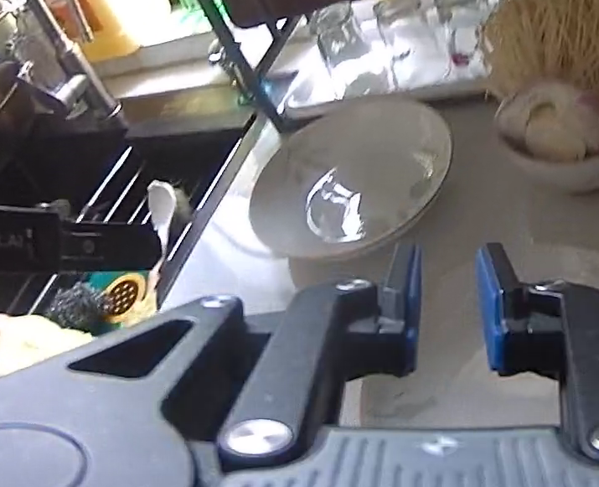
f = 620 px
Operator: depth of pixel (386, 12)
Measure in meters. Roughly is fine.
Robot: It's about 0.58 m away.
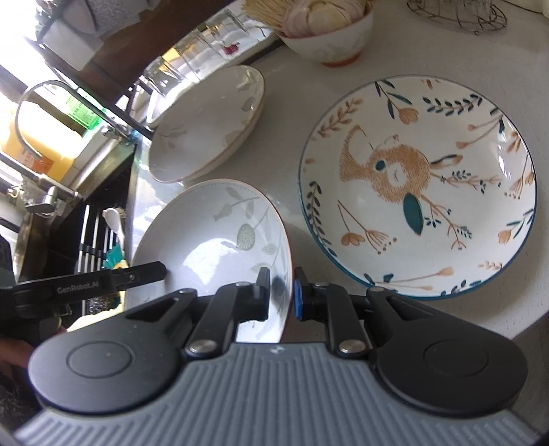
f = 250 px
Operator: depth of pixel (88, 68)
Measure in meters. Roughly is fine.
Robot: It's about 0.30 m away.
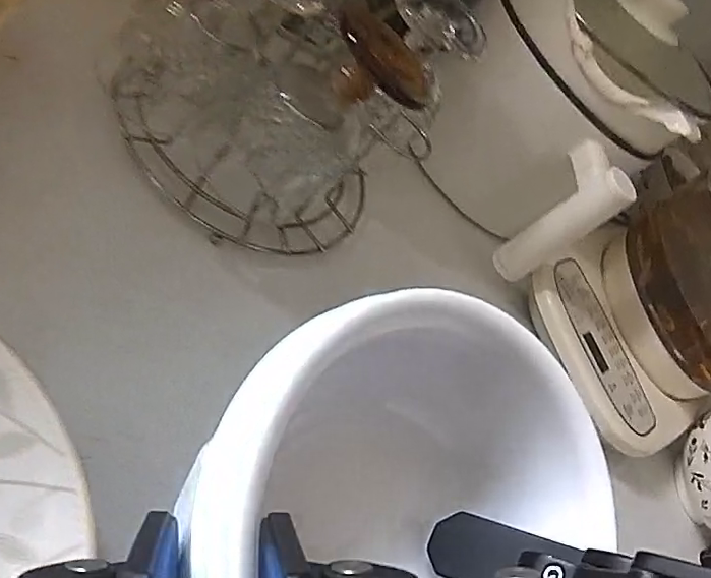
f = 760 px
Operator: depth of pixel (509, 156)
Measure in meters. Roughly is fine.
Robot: It's about 0.52 m away.
